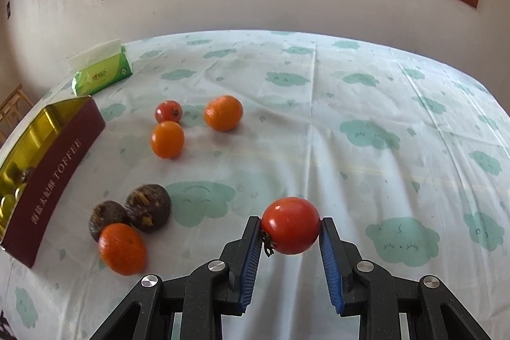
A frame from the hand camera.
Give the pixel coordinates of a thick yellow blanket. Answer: I can't tell, because I don't see any thick yellow blanket.
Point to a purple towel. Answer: The camera can't see the purple towel from here.
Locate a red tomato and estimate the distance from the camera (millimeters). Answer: (290,225), 105mm
